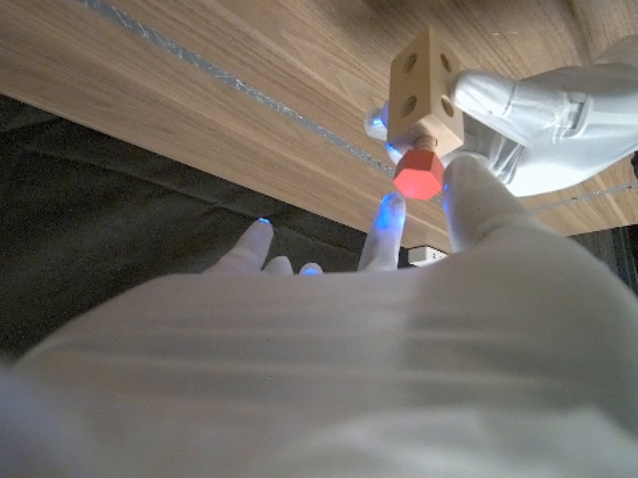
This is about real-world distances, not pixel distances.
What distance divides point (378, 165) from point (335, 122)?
12.5 cm

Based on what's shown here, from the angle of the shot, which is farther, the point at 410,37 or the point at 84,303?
the point at 84,303

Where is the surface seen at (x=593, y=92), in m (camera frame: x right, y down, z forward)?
(0.163, -0.081, 0.165)

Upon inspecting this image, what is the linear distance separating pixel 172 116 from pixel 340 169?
27.5cm

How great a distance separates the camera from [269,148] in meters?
0.507

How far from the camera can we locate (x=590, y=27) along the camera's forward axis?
0.873 feet

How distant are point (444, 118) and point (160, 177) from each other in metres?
0.529

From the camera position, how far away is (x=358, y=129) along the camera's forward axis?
1.446 feet

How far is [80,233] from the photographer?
489 mm

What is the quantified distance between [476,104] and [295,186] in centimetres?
47.9

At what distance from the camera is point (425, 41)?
0.186m

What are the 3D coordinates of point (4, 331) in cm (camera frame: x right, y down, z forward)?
(-41.6, 11.5, 42.8)

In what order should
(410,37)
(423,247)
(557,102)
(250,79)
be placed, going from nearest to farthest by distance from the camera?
(557,102) → (410,37) → (250,79) → (423,247)

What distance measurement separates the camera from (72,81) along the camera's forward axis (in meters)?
0.419

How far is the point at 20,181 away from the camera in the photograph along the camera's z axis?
1.526 ft

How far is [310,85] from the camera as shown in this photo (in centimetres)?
37.5

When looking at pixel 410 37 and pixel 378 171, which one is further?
pixel 378 171
